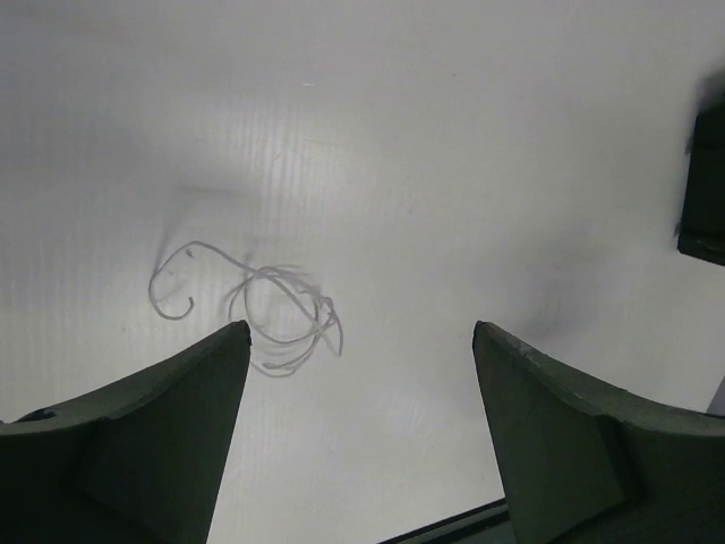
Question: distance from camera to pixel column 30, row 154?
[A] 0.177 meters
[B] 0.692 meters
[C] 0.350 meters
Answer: A

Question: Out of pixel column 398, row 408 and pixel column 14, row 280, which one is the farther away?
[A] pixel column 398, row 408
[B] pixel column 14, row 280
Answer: A

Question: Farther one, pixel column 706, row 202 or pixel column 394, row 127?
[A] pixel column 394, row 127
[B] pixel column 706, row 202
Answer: B

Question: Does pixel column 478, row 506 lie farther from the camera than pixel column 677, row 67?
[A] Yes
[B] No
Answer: A

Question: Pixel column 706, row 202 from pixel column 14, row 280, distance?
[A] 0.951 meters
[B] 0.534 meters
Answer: B

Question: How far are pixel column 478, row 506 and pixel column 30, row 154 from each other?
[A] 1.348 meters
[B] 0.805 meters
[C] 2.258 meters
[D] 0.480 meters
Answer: D

